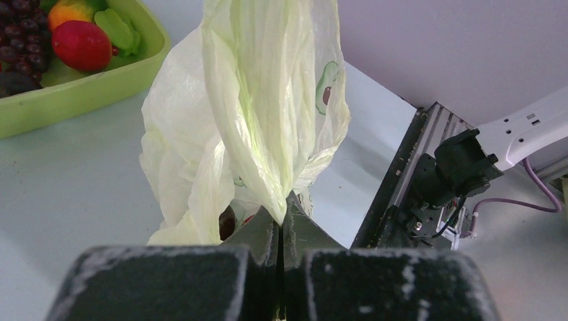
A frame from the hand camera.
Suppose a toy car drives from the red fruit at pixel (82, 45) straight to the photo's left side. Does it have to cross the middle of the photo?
no

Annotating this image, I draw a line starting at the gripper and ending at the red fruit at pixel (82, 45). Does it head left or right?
left

